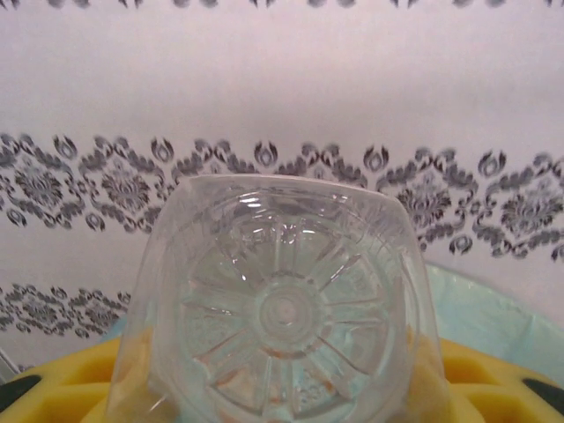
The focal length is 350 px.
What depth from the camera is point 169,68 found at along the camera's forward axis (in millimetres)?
171

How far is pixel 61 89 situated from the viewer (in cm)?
18.3

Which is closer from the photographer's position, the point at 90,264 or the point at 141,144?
the point at 141,144

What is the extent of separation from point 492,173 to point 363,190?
2.65 inches

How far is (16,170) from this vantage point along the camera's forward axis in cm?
21.8

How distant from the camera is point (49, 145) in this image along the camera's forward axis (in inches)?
8.05

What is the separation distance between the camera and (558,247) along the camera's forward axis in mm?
203

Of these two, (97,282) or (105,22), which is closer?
(105,22)

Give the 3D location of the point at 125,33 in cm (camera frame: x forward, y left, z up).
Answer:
(16.3, 7.2, 8.6)

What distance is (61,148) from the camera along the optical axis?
204 millimetres

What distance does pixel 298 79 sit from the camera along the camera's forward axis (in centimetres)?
16.7

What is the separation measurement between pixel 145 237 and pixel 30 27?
13.2 cm

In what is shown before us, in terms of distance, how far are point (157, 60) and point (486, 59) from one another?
153 millimetres

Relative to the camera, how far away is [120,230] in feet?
0.78

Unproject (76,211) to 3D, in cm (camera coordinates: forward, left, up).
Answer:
(23.2, 13.5, 0.2)

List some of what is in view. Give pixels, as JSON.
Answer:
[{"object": "clear bottle", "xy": [282, 299]}]

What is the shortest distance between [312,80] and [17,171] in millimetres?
193

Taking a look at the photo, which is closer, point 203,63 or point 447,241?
point 203,63
